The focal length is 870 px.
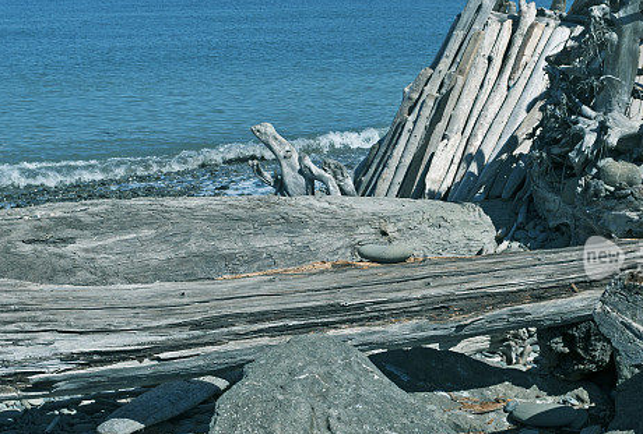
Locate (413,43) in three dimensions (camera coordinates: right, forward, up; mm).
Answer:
(4129, 39446, 7788)

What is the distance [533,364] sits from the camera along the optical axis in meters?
5.58

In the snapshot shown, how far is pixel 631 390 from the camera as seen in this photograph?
4.19 meters

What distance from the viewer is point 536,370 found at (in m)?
5.43

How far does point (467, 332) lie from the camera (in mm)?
4714

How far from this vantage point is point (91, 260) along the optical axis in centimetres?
657

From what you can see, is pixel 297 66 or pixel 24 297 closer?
pixel 24 297

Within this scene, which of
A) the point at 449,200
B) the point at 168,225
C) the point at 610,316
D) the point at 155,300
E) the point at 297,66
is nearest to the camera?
the point at 610,316

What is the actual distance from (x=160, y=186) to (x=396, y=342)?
38.3 ft

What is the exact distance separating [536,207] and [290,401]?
4.72m

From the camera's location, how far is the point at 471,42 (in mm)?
9790

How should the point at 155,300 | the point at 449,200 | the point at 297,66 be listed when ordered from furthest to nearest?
the point at 297,66, the point at 449,200, the point at 155,300

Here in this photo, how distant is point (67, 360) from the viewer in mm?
4287

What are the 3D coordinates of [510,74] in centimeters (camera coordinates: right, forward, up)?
(206, 948, 154)

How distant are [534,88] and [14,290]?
633cm

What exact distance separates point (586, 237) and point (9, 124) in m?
18.5

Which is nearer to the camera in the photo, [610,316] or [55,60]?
[610,316]

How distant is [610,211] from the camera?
6650mm

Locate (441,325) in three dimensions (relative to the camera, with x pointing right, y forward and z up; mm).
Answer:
(645, 4652, -588)

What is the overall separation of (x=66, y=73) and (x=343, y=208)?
26.7m

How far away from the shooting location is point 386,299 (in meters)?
4.64

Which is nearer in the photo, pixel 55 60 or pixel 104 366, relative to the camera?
pixel 104 366

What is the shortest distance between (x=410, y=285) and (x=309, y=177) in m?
4.03
